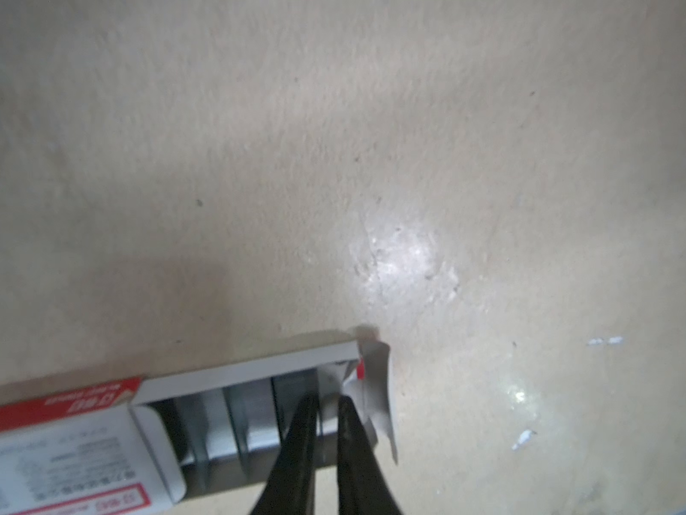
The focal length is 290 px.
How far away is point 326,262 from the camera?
0.08m

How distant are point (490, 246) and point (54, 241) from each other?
0.384 ft

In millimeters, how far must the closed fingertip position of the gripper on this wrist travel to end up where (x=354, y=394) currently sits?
12

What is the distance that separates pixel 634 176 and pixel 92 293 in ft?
0.52

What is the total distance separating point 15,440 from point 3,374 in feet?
0.06

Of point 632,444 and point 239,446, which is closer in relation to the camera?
point 239,446

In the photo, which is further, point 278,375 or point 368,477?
point 278,375

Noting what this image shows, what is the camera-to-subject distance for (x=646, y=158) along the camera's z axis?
0.301 ft

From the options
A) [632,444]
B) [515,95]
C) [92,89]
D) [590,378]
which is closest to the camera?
[92,89]

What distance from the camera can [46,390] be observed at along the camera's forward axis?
76 mm

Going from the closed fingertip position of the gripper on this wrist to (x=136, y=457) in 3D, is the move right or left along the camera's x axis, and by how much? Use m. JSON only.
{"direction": "left", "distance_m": 0.050}

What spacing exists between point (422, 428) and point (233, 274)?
9.0cm

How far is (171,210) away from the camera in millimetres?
68

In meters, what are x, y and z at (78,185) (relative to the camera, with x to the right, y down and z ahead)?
(-0.060, -0.015, 0.062)

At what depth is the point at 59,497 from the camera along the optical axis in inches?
3.01

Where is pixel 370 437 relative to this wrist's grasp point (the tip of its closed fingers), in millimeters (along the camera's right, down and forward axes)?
(16, 11, 9)

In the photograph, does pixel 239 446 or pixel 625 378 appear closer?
pixel 239 446

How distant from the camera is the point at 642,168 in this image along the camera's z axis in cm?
9.3

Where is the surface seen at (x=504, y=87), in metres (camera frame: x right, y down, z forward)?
(0.041, -0.041, 0.075)

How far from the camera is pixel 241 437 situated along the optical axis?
0.09 meters

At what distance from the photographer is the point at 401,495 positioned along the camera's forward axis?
125 mm

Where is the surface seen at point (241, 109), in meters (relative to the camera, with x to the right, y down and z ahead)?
(-0.023, -0.032, 0.064)

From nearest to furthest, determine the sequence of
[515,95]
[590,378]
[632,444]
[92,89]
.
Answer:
1. [92,89]
2. [515,95]
3. [590,378]
4. [632,444]

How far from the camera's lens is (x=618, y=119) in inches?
3.35

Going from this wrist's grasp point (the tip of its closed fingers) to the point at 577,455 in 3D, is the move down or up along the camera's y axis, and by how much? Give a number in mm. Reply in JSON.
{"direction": "down", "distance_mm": 36}

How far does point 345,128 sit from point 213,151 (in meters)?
0.03

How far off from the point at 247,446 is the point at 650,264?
15.0 centimetres
